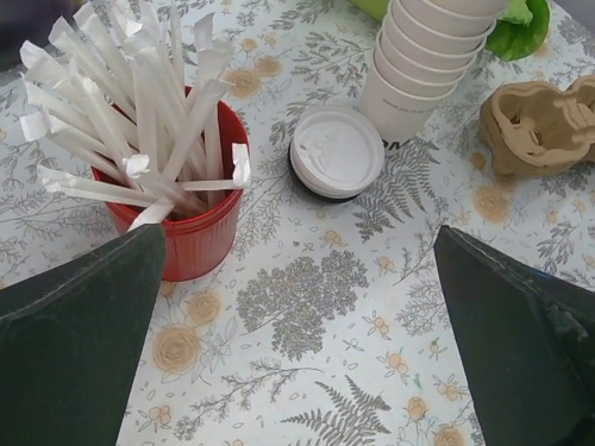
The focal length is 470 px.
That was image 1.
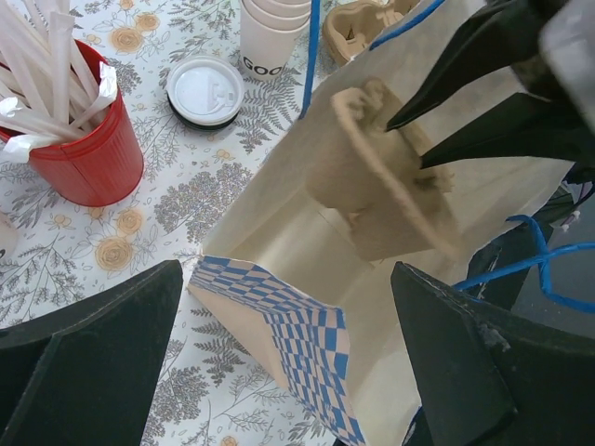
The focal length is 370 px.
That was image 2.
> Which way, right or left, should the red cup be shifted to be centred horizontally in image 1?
Right
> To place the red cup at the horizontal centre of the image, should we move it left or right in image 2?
Right
